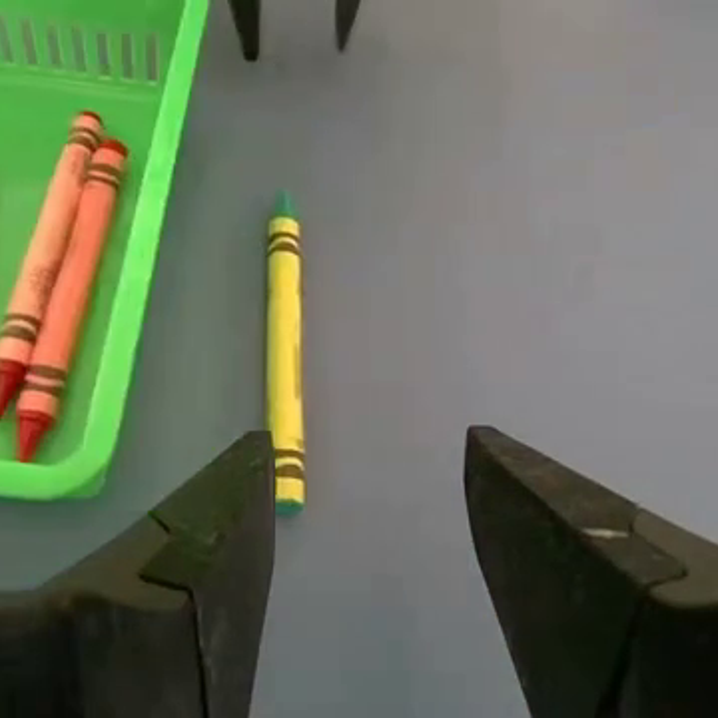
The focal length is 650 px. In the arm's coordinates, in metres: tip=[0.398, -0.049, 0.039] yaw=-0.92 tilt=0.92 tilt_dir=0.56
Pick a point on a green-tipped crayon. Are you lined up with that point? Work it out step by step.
Green-tipped crayon: pixel (286, 359)
Spot straight below the gripper: (332, 532)
Gap right in the picture ≈ -0.012 m
Gap up in the picture ≈ 0.037 m
Picture right, in the arm's axes = (cos(yaw), sin(yaw)) = (cos(-0.92), sin(-0.92)) = (0.606, -0.796)
Picture up, in the arm's axes = (-sin(yaw), cos(yaw)) = (0.796, 0.606)
Move = gap right × picture right + gap up × picture up = -0.012 × (0.606, -0.796) + 0.037 × (0.796, 0.606) = (0.022, 0.032) m
Target = tip + move = (0.398, -0.049) + (0.022, 0.032) = (0.420, -0.017) m
Distance to move = √(0.022² + 0.032²) = 0.039 m
Lined up (within 0.02 m)? 0.039 ≥ 0.02, so no
